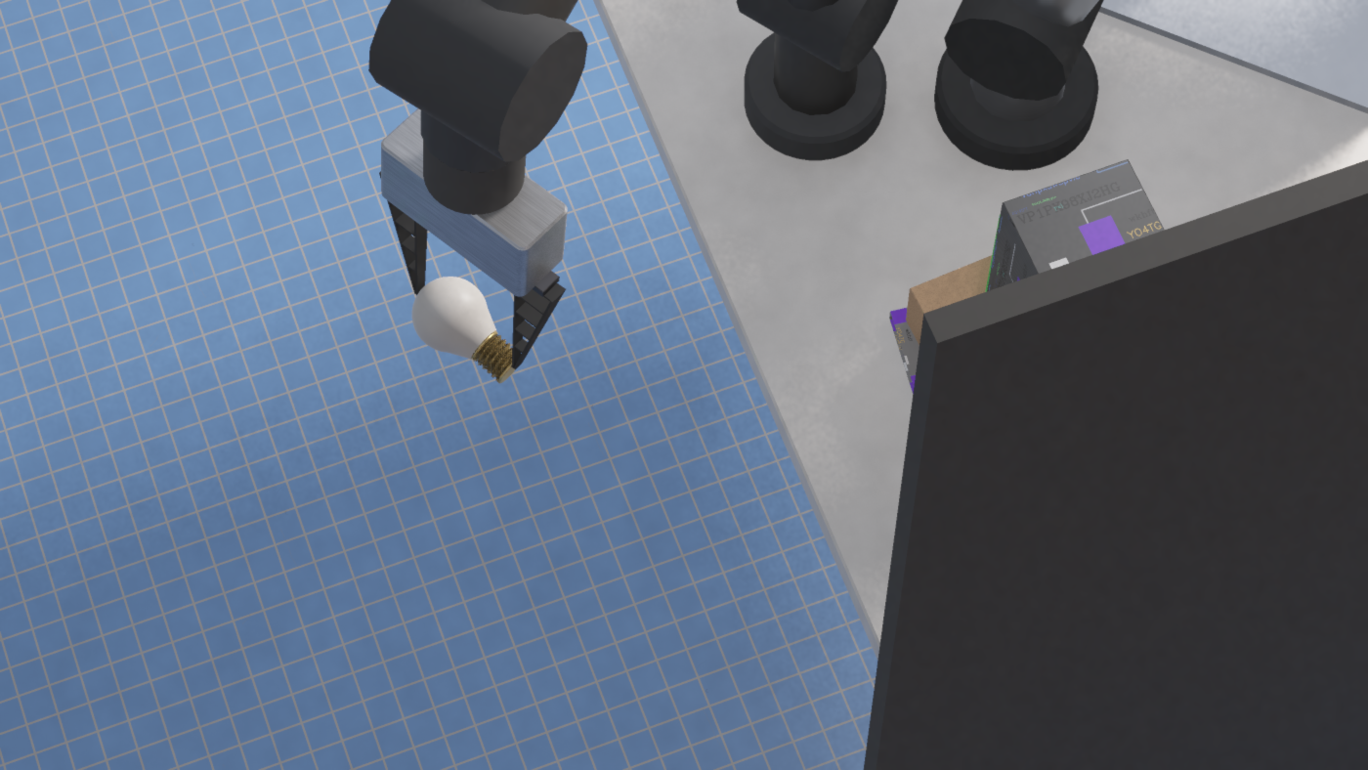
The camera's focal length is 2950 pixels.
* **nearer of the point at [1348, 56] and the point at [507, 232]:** the point at [507, 232]
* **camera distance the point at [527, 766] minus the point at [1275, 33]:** 0.63 m
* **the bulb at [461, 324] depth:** 1.98 m
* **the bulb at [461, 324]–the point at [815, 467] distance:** 0.40 m
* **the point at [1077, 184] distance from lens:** 2.09 m
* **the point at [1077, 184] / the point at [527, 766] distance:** 1.18 m
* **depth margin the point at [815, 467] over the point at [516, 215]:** 0.45 m
